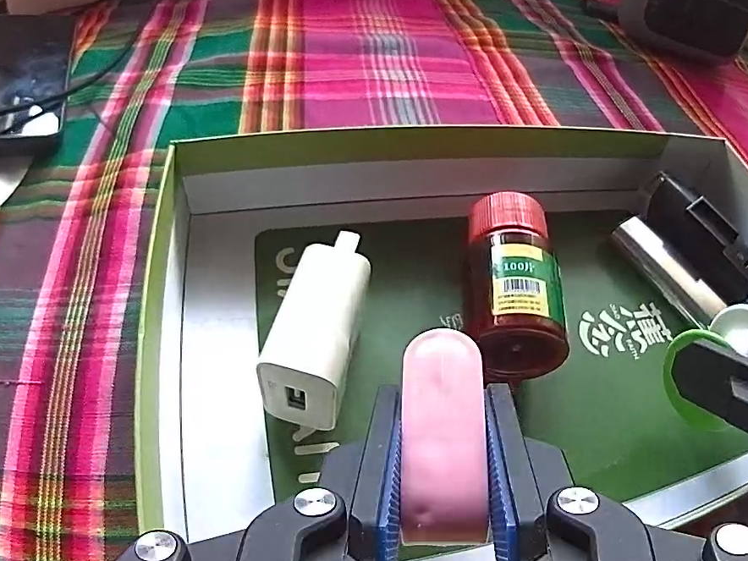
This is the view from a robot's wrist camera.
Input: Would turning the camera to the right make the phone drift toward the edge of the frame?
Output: yes
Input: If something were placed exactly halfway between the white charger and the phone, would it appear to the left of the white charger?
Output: yes
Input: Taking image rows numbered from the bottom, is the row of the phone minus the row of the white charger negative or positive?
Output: positive
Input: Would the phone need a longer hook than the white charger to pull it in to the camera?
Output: yes
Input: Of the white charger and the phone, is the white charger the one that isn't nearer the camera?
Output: no
